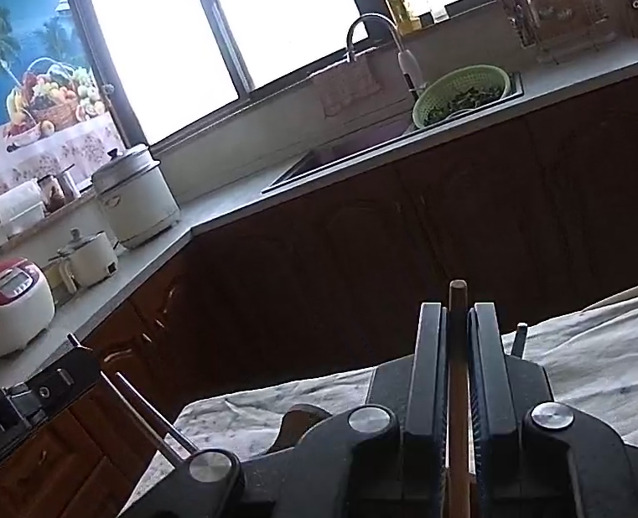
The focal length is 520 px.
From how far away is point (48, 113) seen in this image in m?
1.980

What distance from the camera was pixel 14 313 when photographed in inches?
45.86

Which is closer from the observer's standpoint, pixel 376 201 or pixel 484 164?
pixel 484 164

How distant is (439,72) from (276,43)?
0.773 m

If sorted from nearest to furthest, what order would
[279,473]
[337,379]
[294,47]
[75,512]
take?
[279,473], [337,379], [75,512], [294,47]

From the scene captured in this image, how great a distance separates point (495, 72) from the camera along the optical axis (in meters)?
1.391

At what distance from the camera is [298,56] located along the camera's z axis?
6.646 feet

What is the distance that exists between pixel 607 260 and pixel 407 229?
0.547 meters

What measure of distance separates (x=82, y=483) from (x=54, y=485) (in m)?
0.080

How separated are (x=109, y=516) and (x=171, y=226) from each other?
1042mm

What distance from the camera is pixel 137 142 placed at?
7.922 ft

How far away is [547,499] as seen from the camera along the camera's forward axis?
6.7cm

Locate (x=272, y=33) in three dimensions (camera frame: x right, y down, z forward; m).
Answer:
(-0.231, -0.925, 2.022)

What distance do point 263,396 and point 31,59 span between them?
80.74 inches

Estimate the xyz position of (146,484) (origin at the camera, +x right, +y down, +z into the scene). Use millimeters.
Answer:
(-215, 264, 545)

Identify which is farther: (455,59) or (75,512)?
(455,59)

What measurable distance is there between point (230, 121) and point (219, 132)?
0.260 ft

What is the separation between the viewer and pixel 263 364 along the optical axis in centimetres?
177.0

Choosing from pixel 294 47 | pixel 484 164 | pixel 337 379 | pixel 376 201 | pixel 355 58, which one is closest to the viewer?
pixel 337 379

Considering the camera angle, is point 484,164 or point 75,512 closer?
point 75,512

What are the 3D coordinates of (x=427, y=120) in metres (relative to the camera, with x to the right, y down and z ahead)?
(0.319, -0.412, 1.475)

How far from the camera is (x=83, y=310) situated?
1288 mm

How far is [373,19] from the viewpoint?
1.689 m
